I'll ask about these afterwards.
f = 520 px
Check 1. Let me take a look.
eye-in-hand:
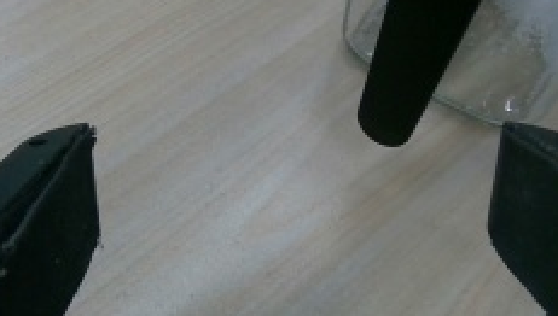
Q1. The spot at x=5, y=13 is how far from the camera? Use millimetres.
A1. Roughly 194 millimetres from the viewpoint.

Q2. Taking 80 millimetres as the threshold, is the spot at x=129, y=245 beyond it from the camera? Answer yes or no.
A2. Yes

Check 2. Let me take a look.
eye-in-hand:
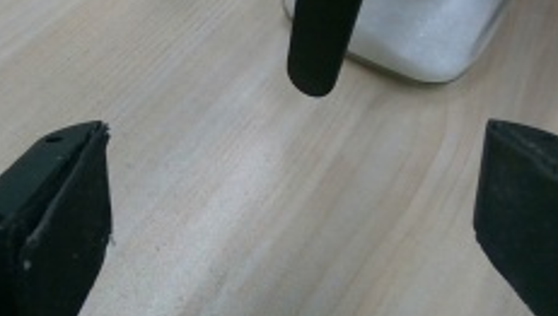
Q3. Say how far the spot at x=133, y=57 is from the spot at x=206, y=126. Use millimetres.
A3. Best guess: 42 millimetres.

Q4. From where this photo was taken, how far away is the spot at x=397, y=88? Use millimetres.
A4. Somewhere near 187 millimetres.

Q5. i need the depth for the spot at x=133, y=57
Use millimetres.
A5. I'd say 186 millimetres.

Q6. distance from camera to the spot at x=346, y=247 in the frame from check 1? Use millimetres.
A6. About 146 millimetres from the camera.

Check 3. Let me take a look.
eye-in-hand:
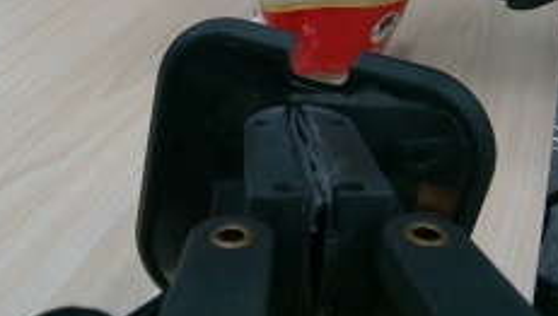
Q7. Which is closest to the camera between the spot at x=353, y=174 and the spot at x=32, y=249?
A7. That would be the spot at x=353, y=174.

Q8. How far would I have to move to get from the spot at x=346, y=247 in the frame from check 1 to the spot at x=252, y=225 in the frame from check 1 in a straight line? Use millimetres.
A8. That's roughly 26 millimetres.

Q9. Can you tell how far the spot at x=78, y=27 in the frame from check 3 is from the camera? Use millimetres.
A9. About 372 millimetres.

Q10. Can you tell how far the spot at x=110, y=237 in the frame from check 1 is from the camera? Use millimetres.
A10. 148 millimetres, roughly.

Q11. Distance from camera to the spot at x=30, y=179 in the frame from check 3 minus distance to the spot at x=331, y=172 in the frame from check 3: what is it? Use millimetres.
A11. Roughly 191 millimetres farther from the camera.

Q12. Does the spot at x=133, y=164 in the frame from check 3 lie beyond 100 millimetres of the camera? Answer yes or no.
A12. Yes

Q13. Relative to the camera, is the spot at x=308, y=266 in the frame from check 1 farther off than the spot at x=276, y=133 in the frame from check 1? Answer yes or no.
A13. No

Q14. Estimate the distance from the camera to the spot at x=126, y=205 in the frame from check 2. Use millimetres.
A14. Close to 154 millimetres.

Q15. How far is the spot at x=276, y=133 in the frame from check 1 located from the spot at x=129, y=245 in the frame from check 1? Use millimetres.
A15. Just about 57 millimetres.

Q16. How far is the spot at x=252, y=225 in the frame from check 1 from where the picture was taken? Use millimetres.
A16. Around 149 millimetres.

